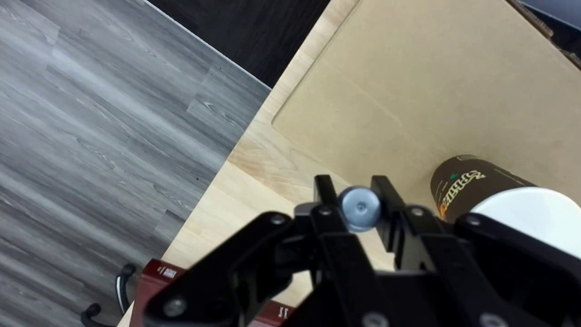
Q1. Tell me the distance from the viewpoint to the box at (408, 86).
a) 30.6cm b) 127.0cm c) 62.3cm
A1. a) 30.6cm

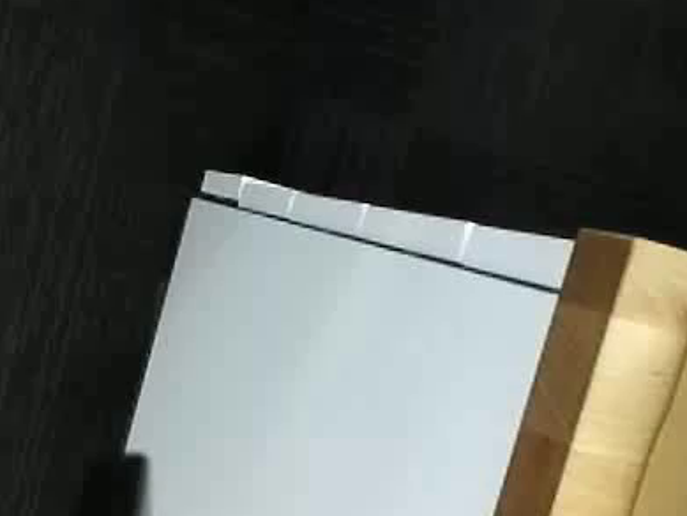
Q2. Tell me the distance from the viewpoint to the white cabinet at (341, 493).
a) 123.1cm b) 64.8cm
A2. b) 64.8cm

